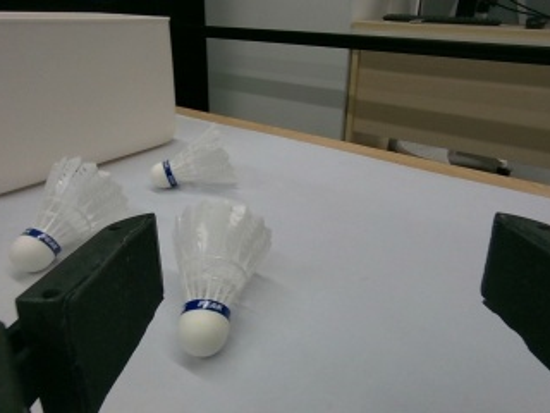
Input: Range to the wooden desk near (x=513, y=95)? A rough figure will do. Reply in plain English.
Output: The camera is separated from the wooden desk near (x=513, y=95) by 1197 mm.
Input: Is the separation between point (x=71, y=379) and the camera under 100 mm? (Y/N)
Output: Y
Input: Which would the camera see as farther away: point (x=12, y=57) or point (x=148, y=172)? Reply in plain English.
Output: Between point (x=12, y=57) and point (x=148, y=172), the object deeper in the scene is point (x=148, y=172).
